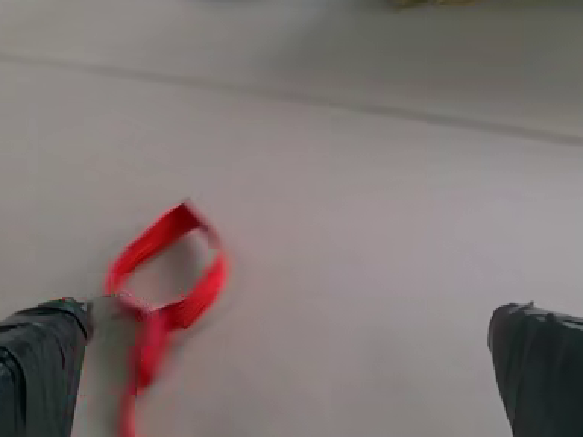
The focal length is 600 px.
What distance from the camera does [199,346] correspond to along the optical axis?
0.15 meters

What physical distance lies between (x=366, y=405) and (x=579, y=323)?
2.42 inches

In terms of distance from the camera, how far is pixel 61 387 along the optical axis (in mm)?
83

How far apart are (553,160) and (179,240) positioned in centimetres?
12.9

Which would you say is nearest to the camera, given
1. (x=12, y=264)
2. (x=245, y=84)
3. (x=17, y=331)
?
(x=17, y=331)

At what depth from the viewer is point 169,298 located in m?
0.17

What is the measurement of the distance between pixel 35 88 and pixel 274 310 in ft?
0.60

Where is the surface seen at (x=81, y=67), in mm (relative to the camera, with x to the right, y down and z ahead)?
(-103, -74, 291)

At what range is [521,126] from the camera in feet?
0.76

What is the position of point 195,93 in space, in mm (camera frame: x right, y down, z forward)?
(-42, -54, 264)

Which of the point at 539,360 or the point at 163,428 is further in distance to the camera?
the point at 163,428

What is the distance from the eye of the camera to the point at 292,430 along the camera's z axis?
0.437ft

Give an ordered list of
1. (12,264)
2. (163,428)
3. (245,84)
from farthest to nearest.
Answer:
(245,84) → (12,264) → (163,428)

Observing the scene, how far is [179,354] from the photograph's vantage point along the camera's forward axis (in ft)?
0.50

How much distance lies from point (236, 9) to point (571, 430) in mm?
298

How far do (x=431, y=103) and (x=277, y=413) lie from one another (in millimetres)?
152

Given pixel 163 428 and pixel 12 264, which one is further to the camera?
pixel 12 264

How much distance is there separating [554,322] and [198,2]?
308 mm

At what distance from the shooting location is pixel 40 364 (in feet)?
0.25

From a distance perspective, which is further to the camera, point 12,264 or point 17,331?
point 12,264

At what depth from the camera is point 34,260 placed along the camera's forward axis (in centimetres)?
18.2

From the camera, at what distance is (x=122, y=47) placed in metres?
0.30

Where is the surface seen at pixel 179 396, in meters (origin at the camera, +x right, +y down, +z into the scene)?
(-0.027, 0.044, 0.142)
